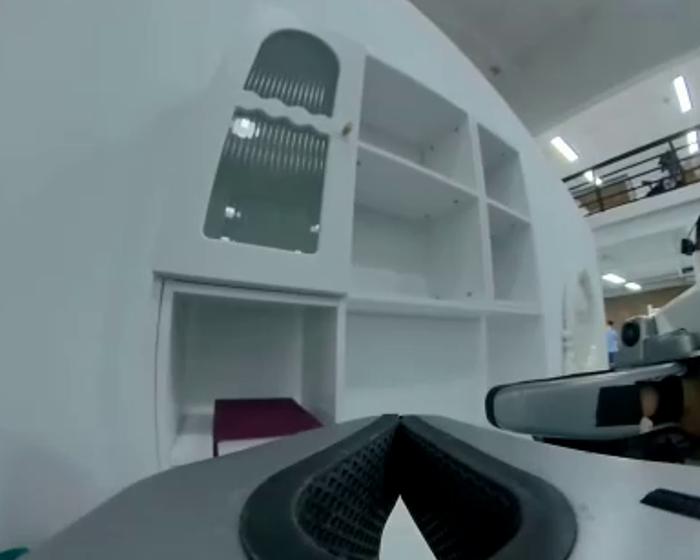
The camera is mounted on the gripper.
**Question:** Could you estimate how far the slatted door at (x=272, y=163) is from the camera?
**Answer:** about 44.9 centimeters

**Question:** Would you say pixel (x=496, y=62) or pixel (x=310, y=110) is farther from the camera?
**Answer:** pixel (x=496, y=62)

**Question:** How far back from the lens is pixel (x=194, y=214)?
**Answer:** about 38.1 centimeters

